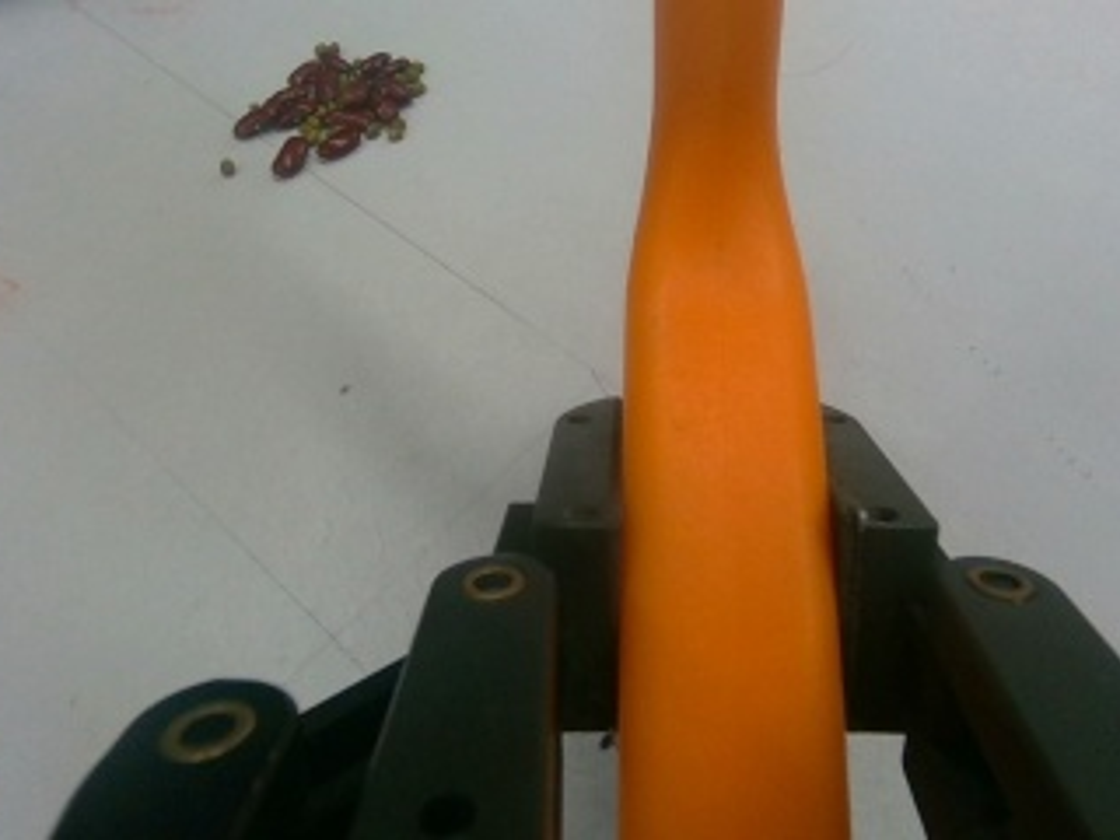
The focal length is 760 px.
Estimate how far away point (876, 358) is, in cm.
21.0
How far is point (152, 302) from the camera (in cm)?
21.8
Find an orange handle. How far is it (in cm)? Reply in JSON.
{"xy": [729, 673], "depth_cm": 7.4}
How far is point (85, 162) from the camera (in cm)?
24.8
